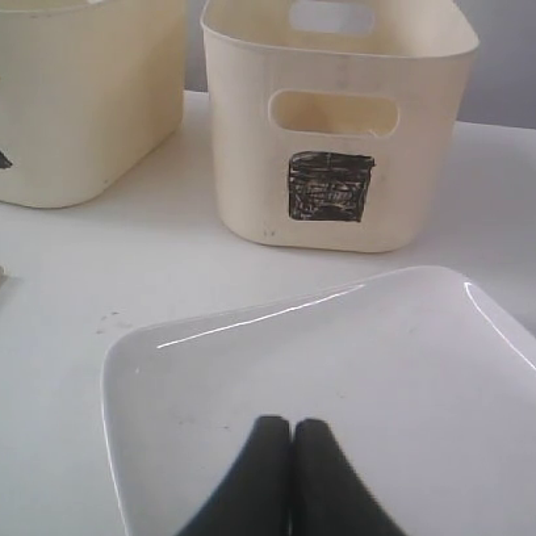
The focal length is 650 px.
How far left or right should I steer the arm to line up with the large white plate at x=398, y=368, in millimetres? Roughly is fine. Just the number. Use signs: + is right.
65
Along the gripper's forward direction, how far do the fingertips have left to the large white plate at x=398, y=368, in millimetres? Roughly is fine. Just the number.
232
